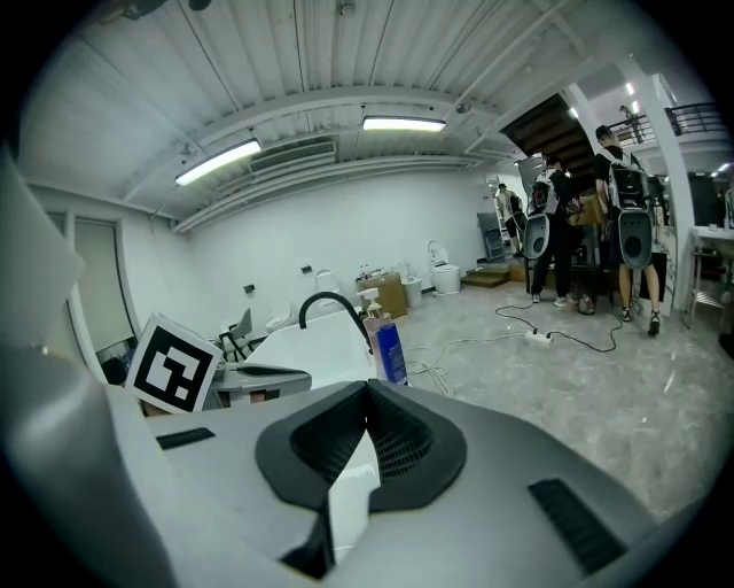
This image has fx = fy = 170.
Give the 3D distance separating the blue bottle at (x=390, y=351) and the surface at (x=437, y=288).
2.96m
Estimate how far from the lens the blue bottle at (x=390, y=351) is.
0.36m
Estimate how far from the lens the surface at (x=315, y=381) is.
1.21m
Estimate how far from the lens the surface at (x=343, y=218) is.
2.88m
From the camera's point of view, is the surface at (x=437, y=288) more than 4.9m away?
No
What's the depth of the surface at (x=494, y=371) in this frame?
0.97m
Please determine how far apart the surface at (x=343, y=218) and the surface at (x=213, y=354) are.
3.11m
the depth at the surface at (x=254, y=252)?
2.70m
